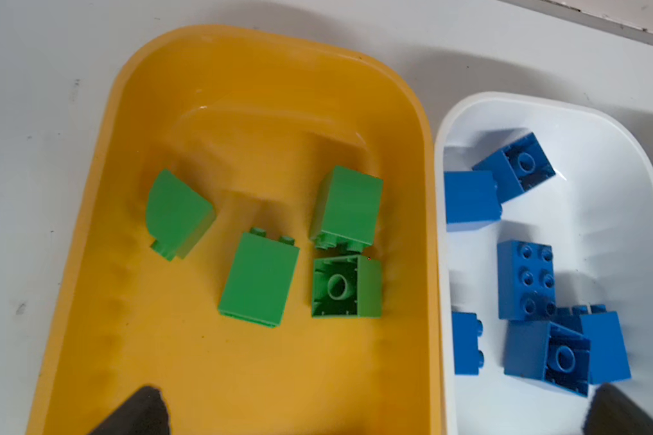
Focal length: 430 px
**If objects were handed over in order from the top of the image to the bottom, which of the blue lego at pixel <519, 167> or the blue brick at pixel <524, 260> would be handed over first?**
the blue lego

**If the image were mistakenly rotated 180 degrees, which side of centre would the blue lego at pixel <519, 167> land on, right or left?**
left

